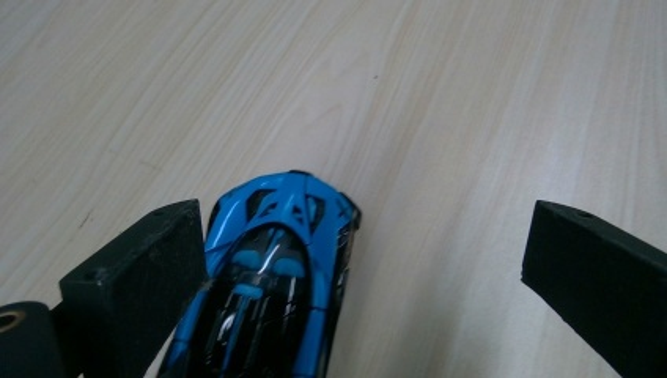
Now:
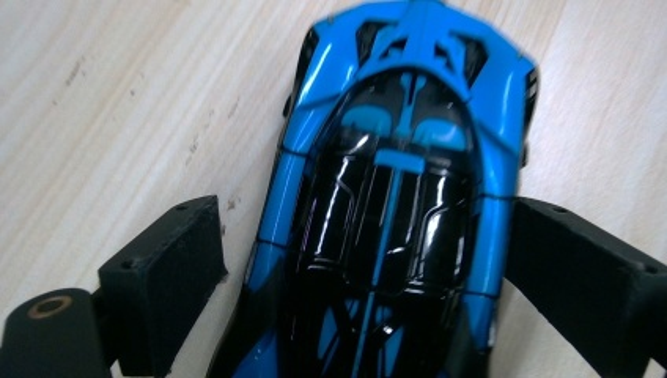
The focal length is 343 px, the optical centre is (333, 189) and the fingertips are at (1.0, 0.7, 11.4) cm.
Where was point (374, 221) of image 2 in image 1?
[229, 332]
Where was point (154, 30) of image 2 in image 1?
[138, 189]
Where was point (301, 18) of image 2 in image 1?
[230, 179]
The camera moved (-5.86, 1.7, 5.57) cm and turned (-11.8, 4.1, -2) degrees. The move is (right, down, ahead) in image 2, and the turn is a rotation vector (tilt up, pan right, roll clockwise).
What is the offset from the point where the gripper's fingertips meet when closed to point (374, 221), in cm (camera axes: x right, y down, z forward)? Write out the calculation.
In image 1: (229, 332)
Lens distortion: small
Without the rotation = (229, 332) rotated by (11.8, -4.1, 2) degrees = (205, 253)
Parallax in x = 205 - 374 = -169 px
Pixels from centre = 205 - 333 = -128 px
Depth = (focal length * move right - pixels from centre * move ahead) / parallax = (343 * (-5.86) - (-128) * 5.57) / (-169) = (-2009.98 - (-712.96)) / (-169) = -1297.02 / (-169) = 7.7 cm
Right of the camera = (x - centre x) * depth / focal length = (374 - 333) * 7.7 / 343 = 0.9 cm
Down from the camera = (y - centre y) * depth / focal length = (221 - 189) * 7.7 / 343 = 0.7 cm
Offset = (right, down, depth) - fingertips = (0.9, 0.7, 7.7) - (1.0, 0.7, 11.4) = (-0.1, 0.0, -3.7) cm
Is that point where the fingertips would close? maybe
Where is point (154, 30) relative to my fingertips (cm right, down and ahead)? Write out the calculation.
In image 1: (138, 189)
Lens distortion: small
Without the rotation = (138, 189) rotated by (11.8, -4.1, 2) degrees = (100, 108)
Parallax in y = 108 - 30 = 78 px
Pixels from centre = 108 - 189 = -81 px
Depth = (focal length * move down - pixels from centre * move ahead) / parallax = (343 * 1.7 - (-81) * 5.57) / 78 = (583.1 - (-451.17)) / 78 = 1034.27 / 78 = 13.3 cm
Right of the camera = (x - centre x) * depth / focal length = (154 - 333) * 13.3 / 343 = -6.9 cm
Down from the camera = (y - centre y) * depth / focal length = (30 - 189) * 13.3 / 343 = -6.2 cm
Offset = (right, down, depth) - fingertips = (-6.9, -6.2, 13.3) - (1.0, 0.7, 11.4) = (-7.9, -6.9, 1.9) cm
Is that point where the fingertips would close? no
